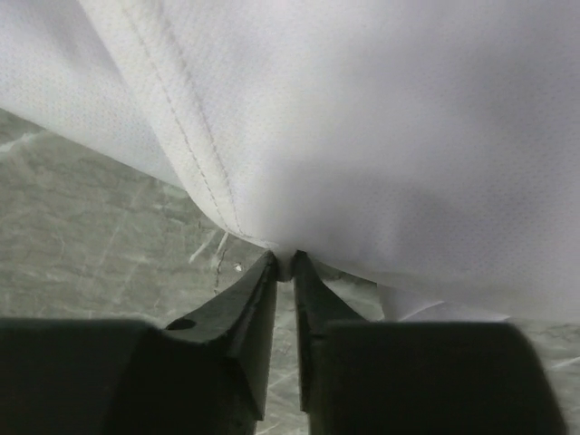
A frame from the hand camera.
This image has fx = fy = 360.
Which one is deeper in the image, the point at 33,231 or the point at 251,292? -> point at 33,231
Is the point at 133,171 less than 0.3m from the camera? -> Yep
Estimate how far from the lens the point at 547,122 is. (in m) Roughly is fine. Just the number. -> 0.08
